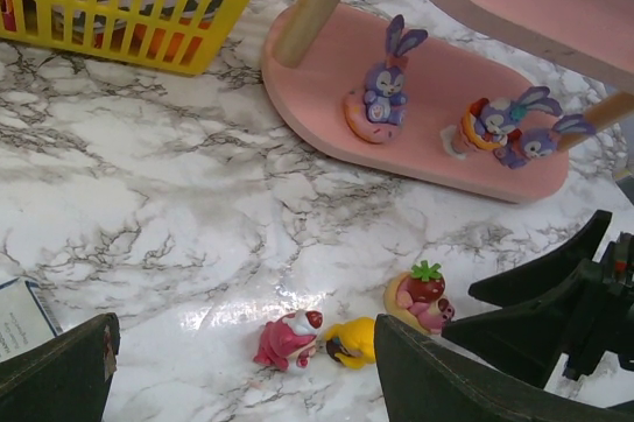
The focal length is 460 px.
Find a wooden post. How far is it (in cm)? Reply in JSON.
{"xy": [314, 13], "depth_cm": 36.6}
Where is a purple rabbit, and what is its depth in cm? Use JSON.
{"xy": [384, 99], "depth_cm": 41.5}
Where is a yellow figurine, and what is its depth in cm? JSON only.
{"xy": [350, 342], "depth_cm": 35.0}
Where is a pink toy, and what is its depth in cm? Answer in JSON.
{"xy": [288, 338], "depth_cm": 32.2}
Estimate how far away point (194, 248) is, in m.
0.370
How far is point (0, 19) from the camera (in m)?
0.328
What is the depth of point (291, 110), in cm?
41.1
